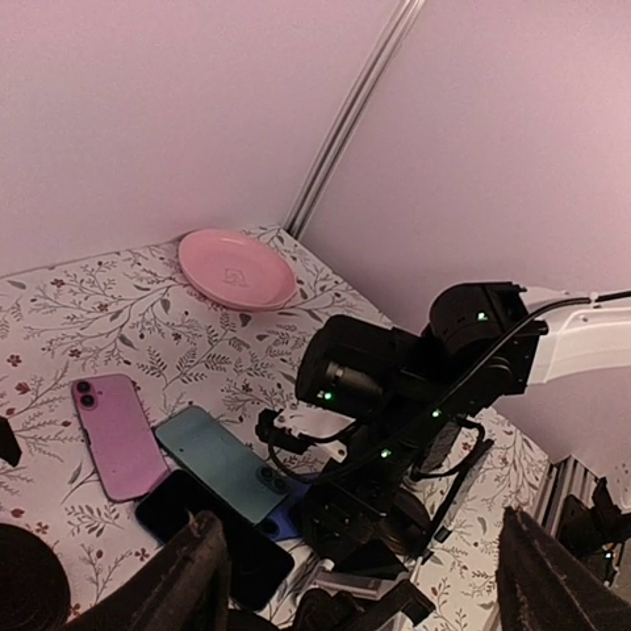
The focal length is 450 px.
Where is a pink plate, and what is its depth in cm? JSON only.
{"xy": [229, 266], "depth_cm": 70.8}
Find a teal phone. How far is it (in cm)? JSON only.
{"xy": [191, 437], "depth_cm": 43.3}
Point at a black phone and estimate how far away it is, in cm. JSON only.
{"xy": [262, 564], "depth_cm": 35.8}
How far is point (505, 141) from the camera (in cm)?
69.0
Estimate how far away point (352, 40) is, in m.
0.685
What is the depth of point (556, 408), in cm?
75.8
